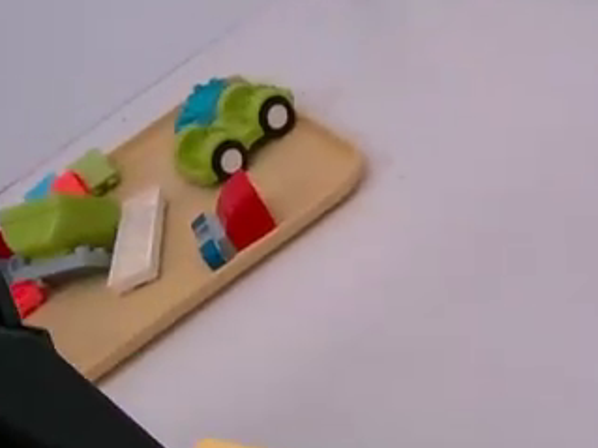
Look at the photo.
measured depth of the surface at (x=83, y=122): 30 inches.
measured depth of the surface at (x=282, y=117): 21 inches.
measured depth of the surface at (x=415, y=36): 23 inches.
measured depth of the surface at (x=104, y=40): 29 inches.
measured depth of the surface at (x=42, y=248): 19 inches.
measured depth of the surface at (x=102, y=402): 5 inches.
